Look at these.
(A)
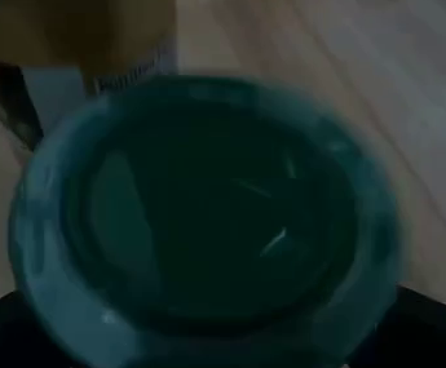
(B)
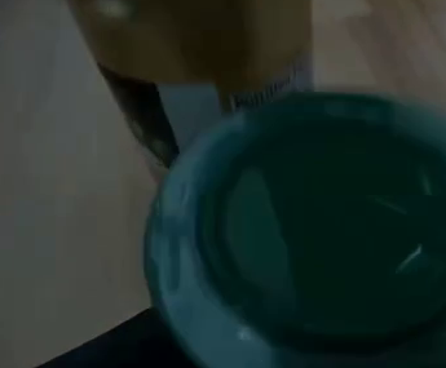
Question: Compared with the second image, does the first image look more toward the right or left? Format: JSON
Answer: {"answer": "right"}

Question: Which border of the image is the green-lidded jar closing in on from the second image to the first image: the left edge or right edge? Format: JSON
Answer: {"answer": "left edge"}

